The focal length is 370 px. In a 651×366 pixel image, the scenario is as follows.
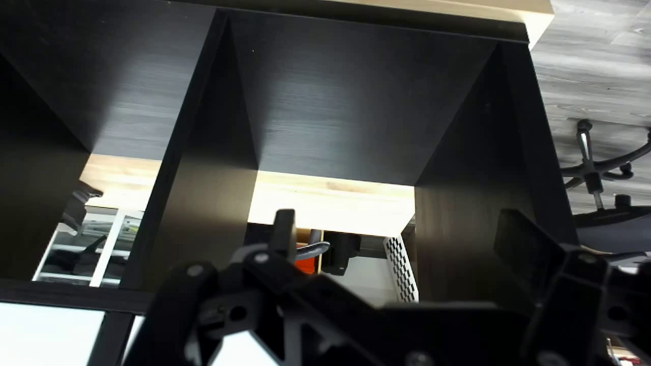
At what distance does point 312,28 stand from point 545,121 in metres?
0.295

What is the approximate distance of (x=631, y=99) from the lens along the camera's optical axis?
186.5 centimetres

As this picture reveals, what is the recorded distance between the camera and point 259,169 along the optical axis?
0.807m

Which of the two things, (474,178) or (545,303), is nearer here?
(545,303)

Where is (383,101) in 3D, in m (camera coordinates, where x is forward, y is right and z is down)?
(0.581, 0.087, -0.129)

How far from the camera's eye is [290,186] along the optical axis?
3.067 feet

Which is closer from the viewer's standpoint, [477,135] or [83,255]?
[477,135]

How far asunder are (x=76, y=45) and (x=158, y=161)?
0.380m

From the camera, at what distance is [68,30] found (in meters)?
0.506

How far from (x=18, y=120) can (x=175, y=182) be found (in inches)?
16.97

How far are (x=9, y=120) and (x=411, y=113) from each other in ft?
2.051

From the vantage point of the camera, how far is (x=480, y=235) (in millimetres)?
458

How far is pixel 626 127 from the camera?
205.1 centimetres

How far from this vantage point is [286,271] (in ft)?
0.352

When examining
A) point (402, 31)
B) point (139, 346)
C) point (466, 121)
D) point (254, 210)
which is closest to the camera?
point (139, 346)

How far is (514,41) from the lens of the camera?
0.469 metres

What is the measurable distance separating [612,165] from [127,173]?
2.379 m

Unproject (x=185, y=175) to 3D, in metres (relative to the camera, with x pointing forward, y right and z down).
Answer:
(0.376, -0.144, -0.009)

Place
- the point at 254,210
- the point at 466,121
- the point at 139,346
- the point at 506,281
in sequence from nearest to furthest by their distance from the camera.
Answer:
the point at 139,346
the point at 506,281
the point at 466,121
the point at 254,210

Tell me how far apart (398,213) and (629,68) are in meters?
1.480

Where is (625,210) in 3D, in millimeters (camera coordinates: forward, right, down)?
(1848, 1473, 128)

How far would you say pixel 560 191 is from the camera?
354 millimetres
